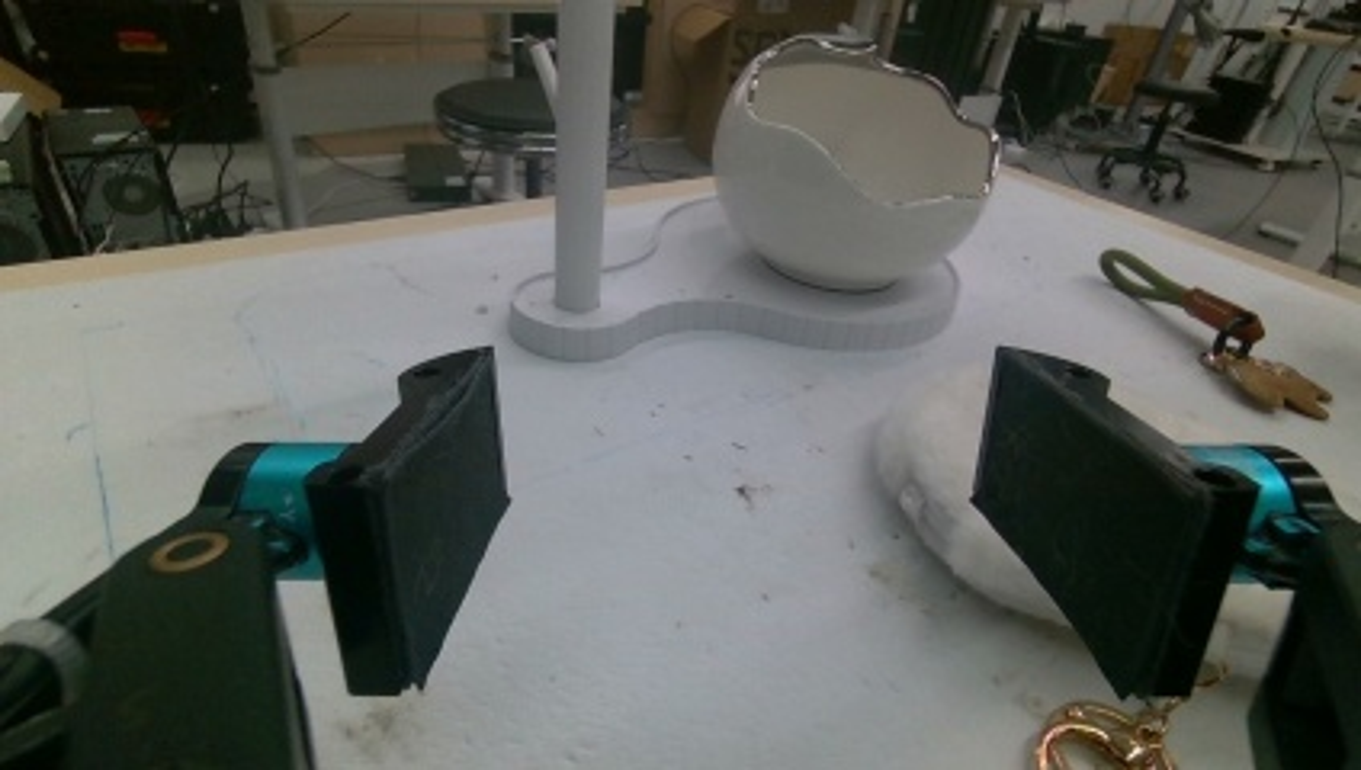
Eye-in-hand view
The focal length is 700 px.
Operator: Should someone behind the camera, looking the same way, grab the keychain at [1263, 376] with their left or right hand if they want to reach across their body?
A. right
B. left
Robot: B
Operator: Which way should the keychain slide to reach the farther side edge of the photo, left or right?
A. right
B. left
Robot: B
